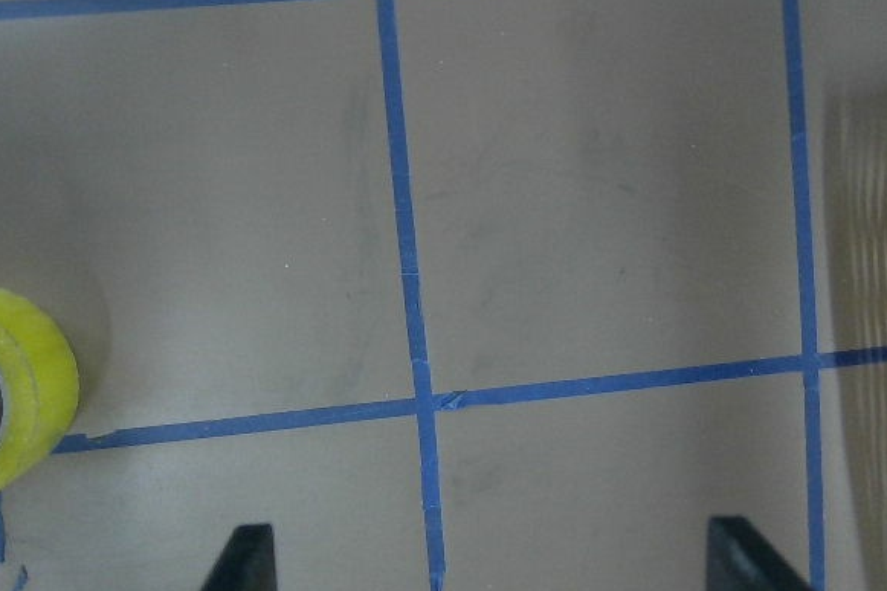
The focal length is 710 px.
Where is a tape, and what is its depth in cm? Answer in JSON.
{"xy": [22, 344], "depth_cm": 35.1}
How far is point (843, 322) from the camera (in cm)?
43.4
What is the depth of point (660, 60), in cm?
41.0
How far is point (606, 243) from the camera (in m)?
0.417
